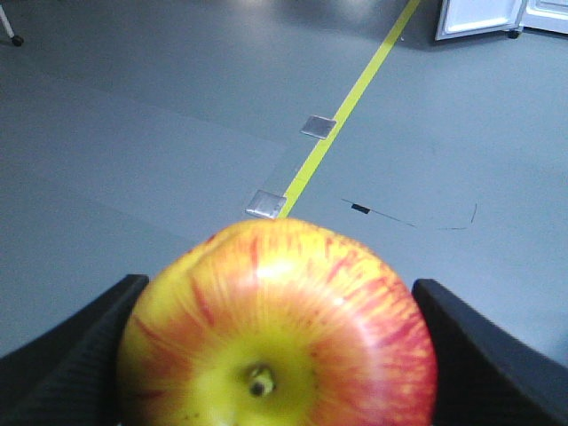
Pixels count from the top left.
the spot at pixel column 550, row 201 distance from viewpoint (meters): 1.456
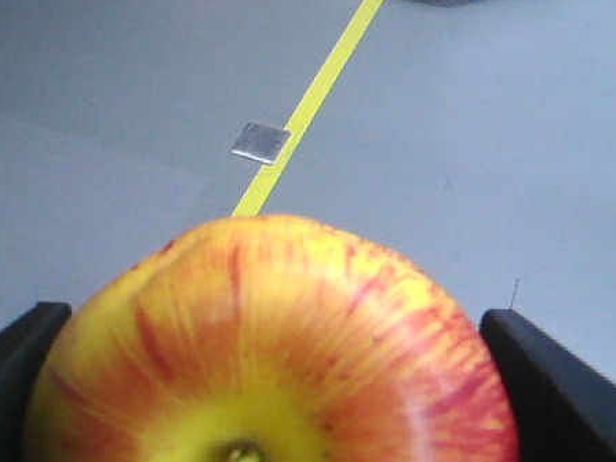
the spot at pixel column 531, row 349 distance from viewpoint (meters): 0.109
